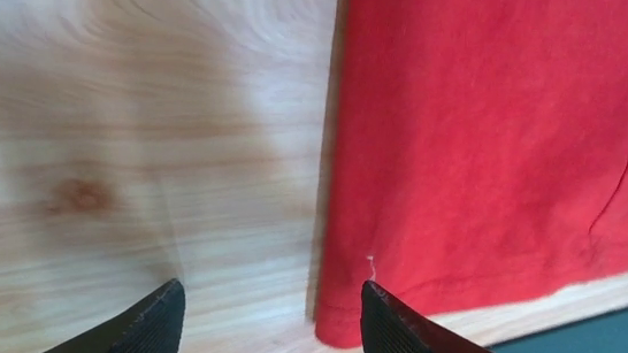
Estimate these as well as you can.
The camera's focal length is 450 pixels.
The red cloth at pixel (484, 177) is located 8.9 cm from the end effector's fingertips.
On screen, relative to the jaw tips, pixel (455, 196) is higher.
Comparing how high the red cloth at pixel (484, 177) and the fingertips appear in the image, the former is higher.
